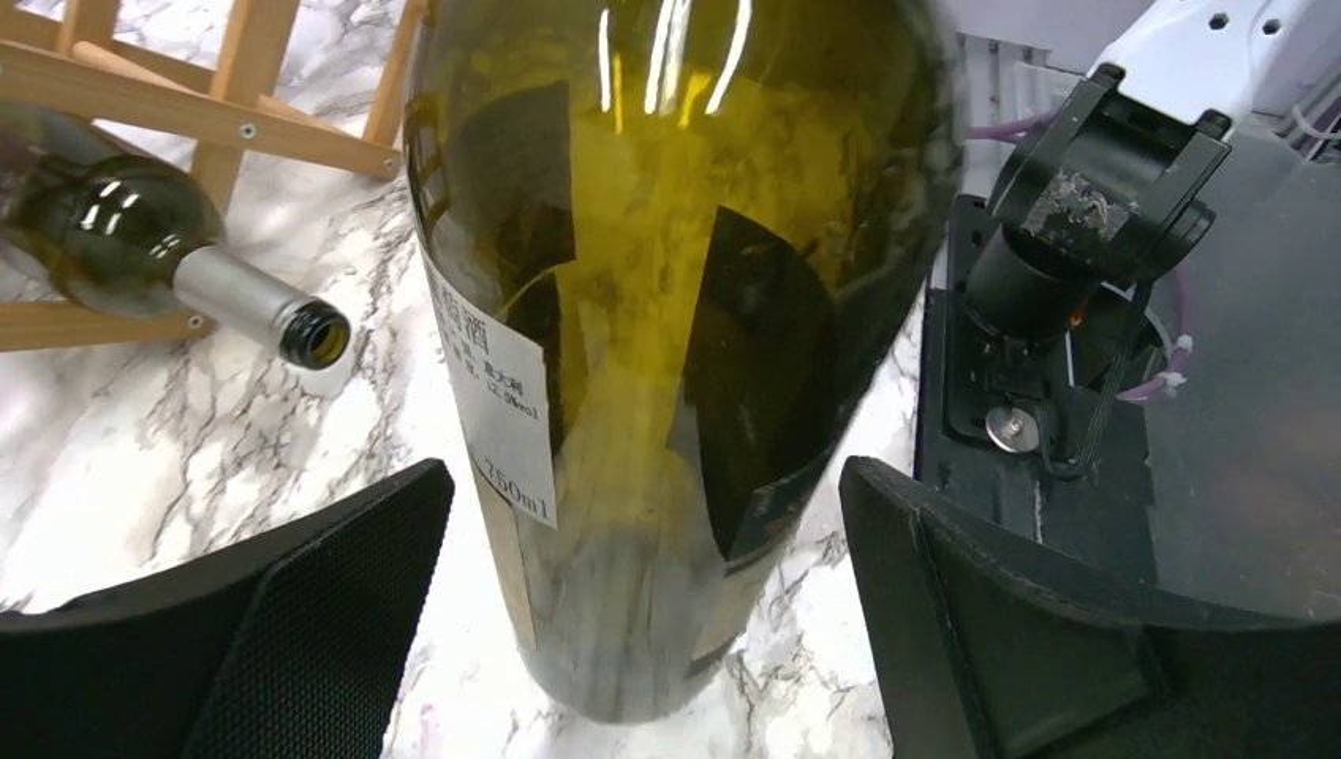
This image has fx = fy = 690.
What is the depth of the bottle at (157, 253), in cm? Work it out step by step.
Physical span ≈ 6.6 cm
Opposite edges: (126, 316), (194, 182)
Apparent span = √((194 − 126)² + (316 − 182)²) = 150 px
Depth = focal length × physical span / apparent span = 690 × 6.6 / 150 = 30.4 cm
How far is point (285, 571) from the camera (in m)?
0.09
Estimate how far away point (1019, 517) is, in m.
0.35
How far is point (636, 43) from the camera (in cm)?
7.4
